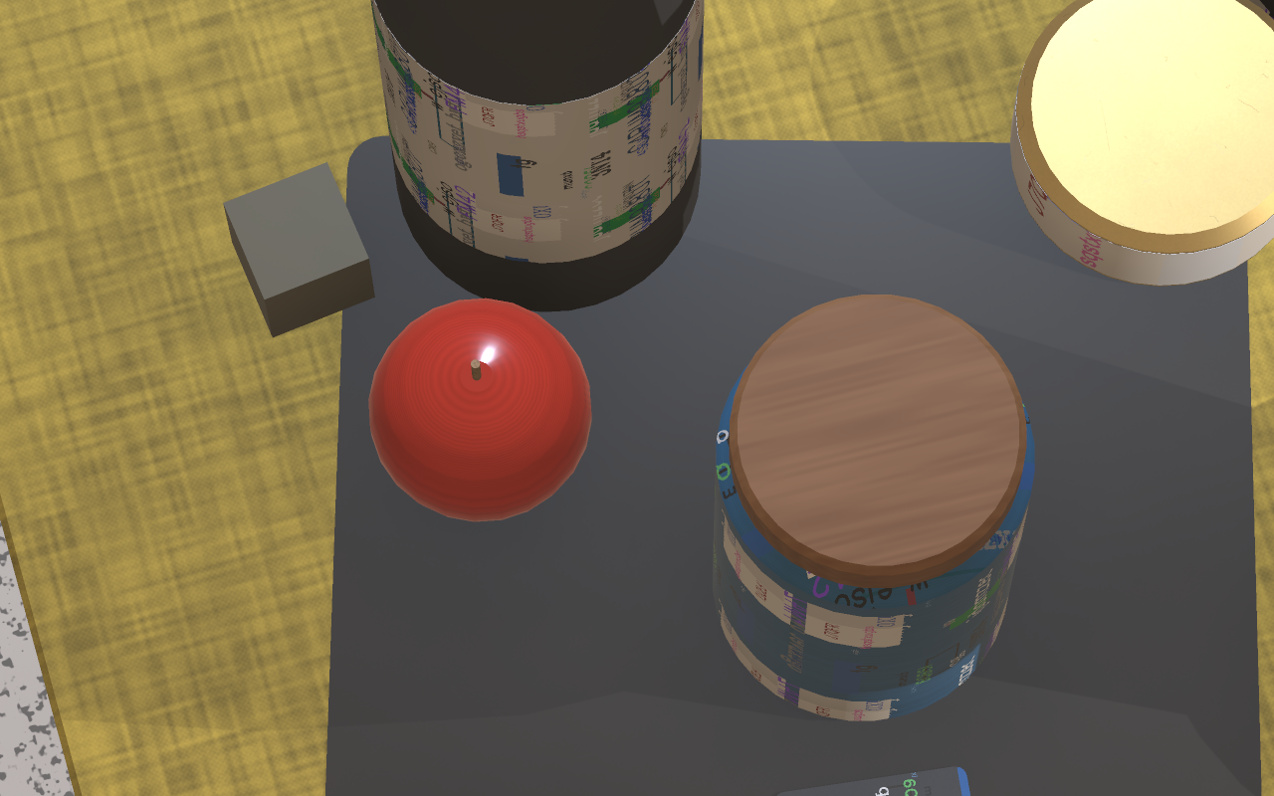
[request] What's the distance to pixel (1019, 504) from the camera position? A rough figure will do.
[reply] 4 feet.
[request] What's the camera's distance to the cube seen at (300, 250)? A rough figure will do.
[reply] 5 feet.
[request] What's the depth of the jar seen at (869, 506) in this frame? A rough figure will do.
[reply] 4 feet.
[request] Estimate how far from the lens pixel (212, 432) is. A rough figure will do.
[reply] 5 feet.
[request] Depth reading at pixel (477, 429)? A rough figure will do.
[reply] 5 feet.
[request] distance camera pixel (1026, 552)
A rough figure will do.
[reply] 5 feet.
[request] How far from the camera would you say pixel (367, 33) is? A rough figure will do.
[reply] 5 feet.
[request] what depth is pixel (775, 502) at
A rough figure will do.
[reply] 4 feet.
